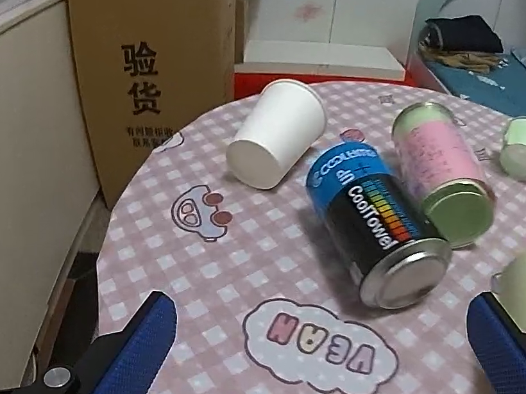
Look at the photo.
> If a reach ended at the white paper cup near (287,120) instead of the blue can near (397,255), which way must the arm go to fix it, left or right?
Right
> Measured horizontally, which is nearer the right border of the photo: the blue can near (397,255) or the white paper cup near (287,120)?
The blue can
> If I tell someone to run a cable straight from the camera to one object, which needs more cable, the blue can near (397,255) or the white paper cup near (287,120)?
The white paper cup
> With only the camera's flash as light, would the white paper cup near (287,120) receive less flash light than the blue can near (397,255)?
Yes
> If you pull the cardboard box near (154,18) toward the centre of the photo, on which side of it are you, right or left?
Right
